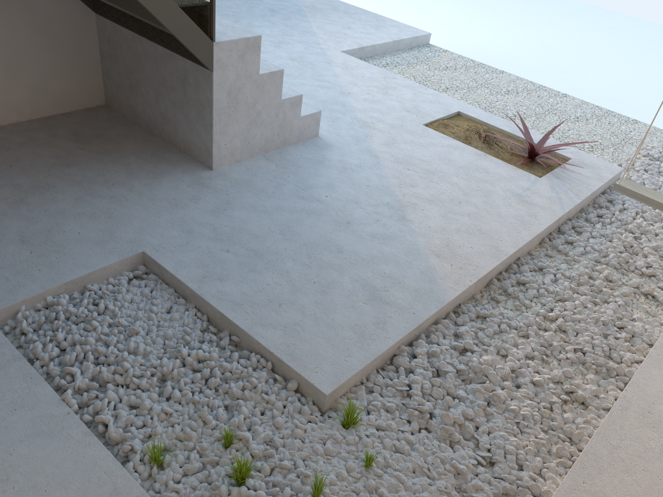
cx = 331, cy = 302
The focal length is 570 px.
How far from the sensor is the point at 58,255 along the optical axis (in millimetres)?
2612

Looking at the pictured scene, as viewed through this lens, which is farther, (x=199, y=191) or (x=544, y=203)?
(x=544, y=203)

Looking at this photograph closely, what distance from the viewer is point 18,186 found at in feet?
9.86

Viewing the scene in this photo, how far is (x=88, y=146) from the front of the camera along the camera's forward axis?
3.44 metres

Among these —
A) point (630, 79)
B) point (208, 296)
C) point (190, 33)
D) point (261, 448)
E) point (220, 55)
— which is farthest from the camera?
point (630, 79)

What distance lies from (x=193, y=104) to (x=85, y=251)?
1147 mm

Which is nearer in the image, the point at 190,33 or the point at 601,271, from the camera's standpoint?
the point at 190,33

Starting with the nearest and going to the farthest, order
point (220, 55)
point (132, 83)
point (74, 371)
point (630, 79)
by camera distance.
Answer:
point (74, 371) → point (220, 55) → point (132, 83) → point (630, 79)

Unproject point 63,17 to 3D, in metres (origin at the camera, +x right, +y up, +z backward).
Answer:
(-1.62, 1.72, -3.44)

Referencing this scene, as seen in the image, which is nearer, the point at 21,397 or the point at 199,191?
the point at 21,397

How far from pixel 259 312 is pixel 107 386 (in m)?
0.69

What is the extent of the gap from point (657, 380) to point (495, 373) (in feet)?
2.57

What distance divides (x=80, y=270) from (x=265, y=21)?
4.51 meters

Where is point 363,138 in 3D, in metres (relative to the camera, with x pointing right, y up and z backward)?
(0.23, 1.17, -4.08)

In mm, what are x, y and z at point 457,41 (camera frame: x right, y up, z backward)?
(2085, 4331, -9466)

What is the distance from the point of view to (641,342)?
9.42ft

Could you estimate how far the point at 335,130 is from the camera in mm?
4122

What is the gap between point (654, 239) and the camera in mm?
3684

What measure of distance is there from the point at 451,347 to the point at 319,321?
2.06 feet

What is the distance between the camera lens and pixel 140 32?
3.31 meters

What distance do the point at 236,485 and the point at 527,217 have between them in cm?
247

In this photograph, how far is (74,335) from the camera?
2301mm

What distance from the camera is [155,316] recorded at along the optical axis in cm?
249
